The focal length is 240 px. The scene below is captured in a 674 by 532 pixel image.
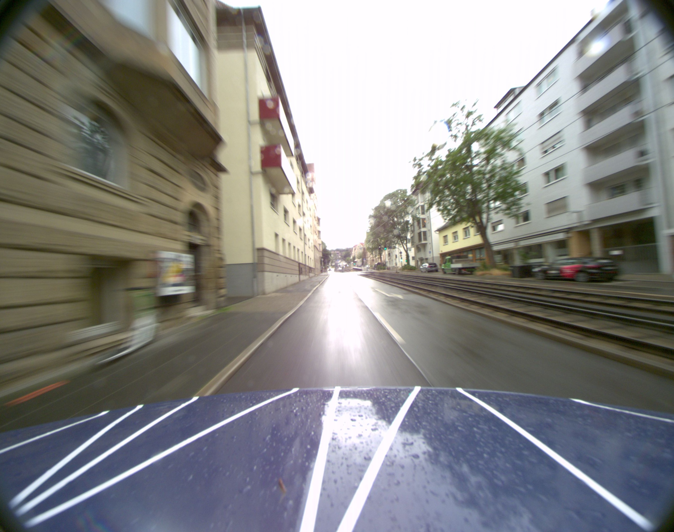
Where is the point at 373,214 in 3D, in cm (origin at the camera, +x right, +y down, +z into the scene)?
(738, -1130, 4955)

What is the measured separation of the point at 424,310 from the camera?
8823mm

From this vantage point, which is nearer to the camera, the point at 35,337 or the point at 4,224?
the point at 4,224

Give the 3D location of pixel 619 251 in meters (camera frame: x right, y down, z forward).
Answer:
(18.88, -1.18, 15.88)

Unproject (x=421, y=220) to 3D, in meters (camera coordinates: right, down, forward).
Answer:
(17.27, -10.01, 48.91)

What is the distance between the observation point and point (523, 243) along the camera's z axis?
23.6m

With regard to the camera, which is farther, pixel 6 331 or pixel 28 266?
pixel 28 266

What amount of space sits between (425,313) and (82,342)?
28.3ft

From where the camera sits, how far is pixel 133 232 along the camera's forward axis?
5000 mm

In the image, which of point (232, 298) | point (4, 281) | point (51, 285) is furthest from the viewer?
point (232, 298)

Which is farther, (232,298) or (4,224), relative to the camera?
(232,298)

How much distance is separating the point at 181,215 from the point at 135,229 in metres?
1.77

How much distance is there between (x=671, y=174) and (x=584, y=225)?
486 centimetres

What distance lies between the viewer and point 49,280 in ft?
11.4

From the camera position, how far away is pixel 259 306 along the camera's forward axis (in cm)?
1001

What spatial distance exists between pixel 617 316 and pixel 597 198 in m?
16.4

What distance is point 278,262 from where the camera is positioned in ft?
53.7

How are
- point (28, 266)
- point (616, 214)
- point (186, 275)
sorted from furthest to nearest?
point (616, 214), point (186, 275), point (28, 266)

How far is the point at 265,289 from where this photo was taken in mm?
13313

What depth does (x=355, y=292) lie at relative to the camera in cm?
1475

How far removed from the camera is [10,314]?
306 cm

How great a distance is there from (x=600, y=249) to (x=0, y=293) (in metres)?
27.1

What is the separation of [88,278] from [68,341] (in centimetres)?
173
